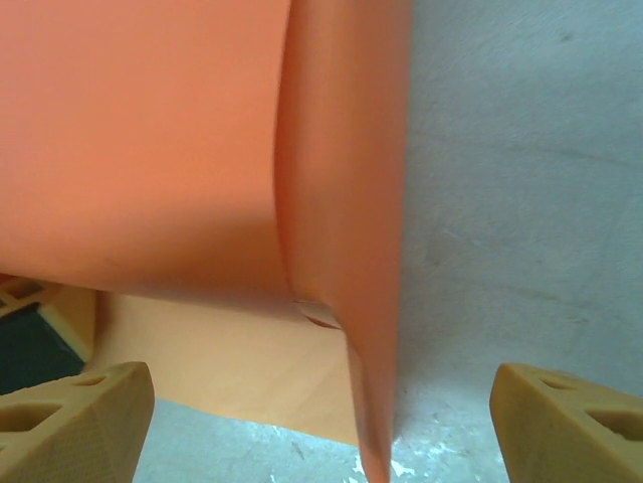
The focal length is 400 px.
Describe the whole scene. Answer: A large orange sheet with a curled edge covers much of the upper left, with a paler tan sheet showing beneath it. They rest on a worn grey surface with scuffs and white flecks. Yellowish gripper fingers reach in at the lower corners, and a dark object with a yellowish frame sits at the left edge.
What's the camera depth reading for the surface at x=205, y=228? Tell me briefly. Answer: 7.5 cm, roughly.
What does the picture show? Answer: It shows a curled orange sheet over a tan one on a scuffed grey surface, with yellowish gripper fingers at the lower corners.
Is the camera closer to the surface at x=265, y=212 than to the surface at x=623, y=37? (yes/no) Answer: Yes.
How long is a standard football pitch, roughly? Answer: A standard football pitch is roughly 105 metres long.
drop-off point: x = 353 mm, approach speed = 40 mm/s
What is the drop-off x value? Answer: 353 mm
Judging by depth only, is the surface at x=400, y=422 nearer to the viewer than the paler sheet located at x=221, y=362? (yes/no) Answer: Yes.
